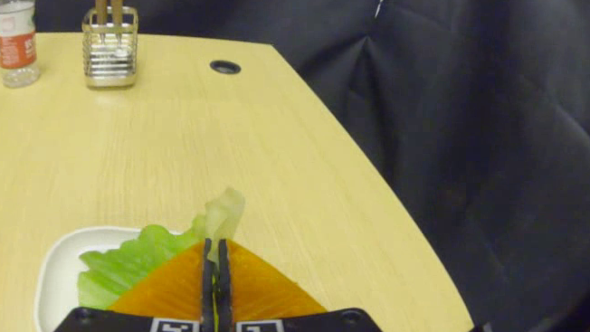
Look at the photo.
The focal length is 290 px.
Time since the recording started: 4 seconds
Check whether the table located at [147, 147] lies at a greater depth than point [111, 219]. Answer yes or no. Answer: yes
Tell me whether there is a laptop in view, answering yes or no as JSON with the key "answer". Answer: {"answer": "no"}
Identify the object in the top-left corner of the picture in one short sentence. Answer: It is a clear plastic bottle with a red and white label.
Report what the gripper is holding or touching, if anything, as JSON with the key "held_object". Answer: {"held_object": "a pale green leafy piece, apparently lettuce"}
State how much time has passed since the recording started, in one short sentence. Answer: 4 seconds have passed since the recording started.
